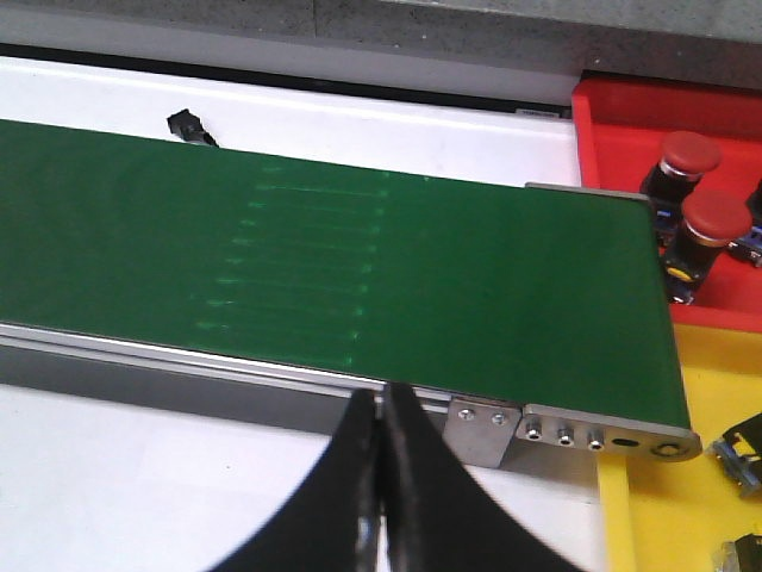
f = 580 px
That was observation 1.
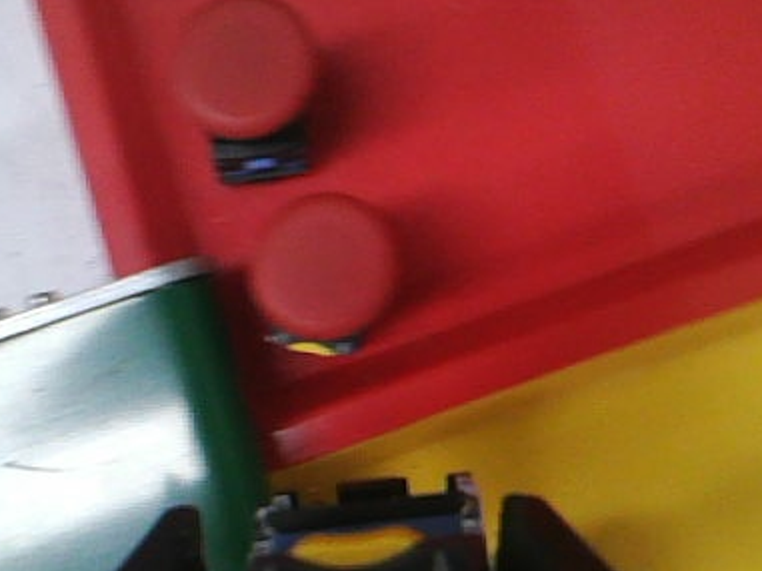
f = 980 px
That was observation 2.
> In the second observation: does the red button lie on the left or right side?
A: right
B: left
B
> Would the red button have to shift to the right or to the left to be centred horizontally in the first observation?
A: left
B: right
A
